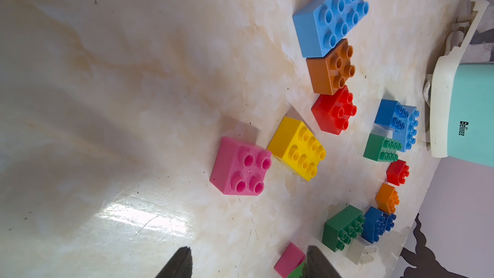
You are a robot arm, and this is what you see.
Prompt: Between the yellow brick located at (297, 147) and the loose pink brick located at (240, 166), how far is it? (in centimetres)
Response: 5.4 centimetres

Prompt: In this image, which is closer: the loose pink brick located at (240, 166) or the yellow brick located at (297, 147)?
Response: the loose pink brick

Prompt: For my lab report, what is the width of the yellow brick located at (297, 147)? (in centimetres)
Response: 3.0 centimetres

